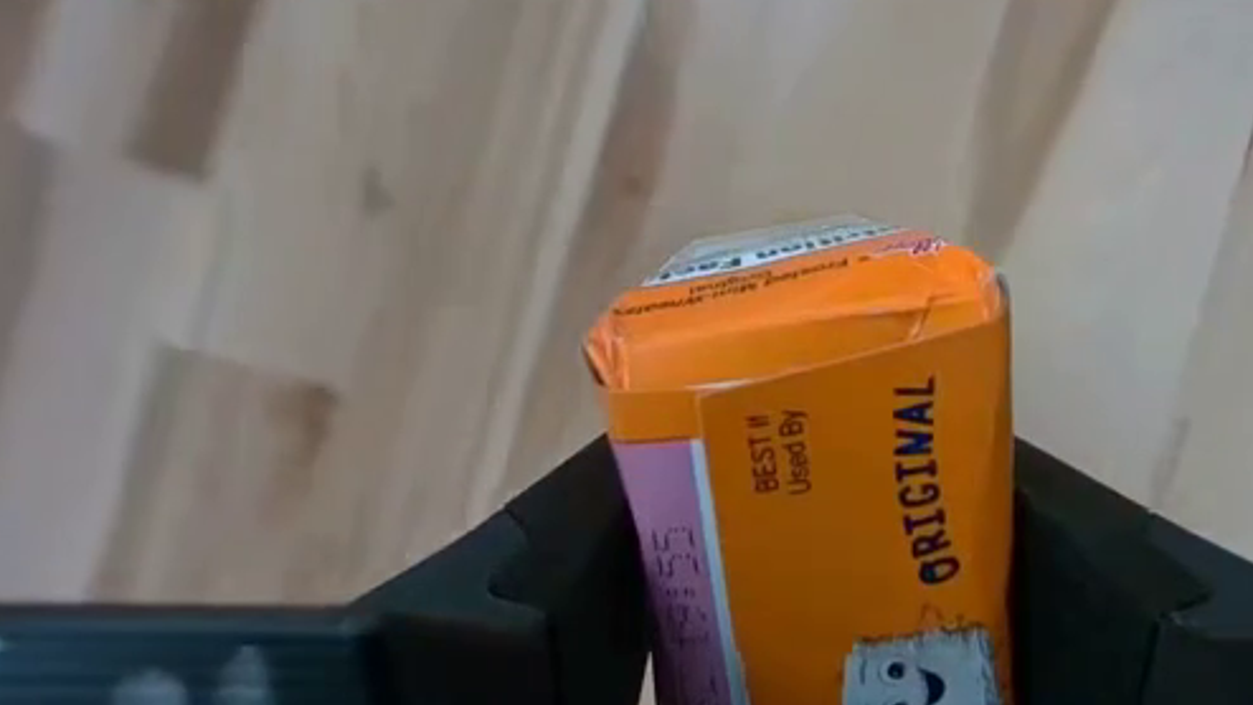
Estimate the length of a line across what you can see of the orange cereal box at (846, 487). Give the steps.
Actual span ≈ 3.5 cm
Edge pixels: (623, 489), (1009, 486)
Apparent span = √((1009 − 623)² + (489 − 486)²) = 386 px
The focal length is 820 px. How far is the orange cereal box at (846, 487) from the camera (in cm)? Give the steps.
Depth = focal length × actual span / apparent span = 820 × 3.5 / 386 = 7.4 cm
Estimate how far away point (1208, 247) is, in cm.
23.7
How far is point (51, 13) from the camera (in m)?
0.191
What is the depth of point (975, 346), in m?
0.072
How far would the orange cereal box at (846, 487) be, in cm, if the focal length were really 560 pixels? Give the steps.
Depth = focal length × actual span / apparent span = 560 × 3.5 / 386 = 5.1 cm
